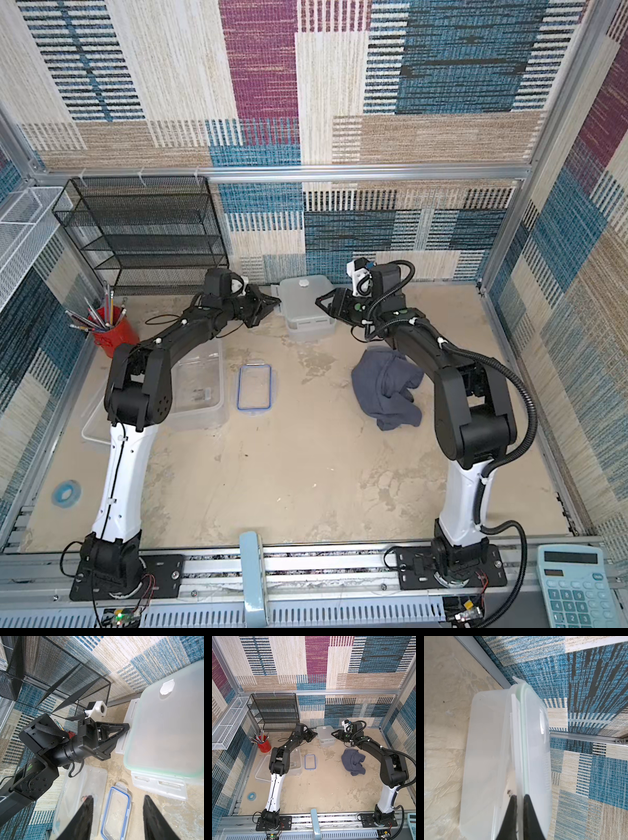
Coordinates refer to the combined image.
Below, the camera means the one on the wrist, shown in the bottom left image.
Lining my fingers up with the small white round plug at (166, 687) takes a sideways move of 9.7 centimetres to the right.
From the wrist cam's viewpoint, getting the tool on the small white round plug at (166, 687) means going up.
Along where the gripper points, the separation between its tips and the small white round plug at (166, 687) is 18.9 centimetres.
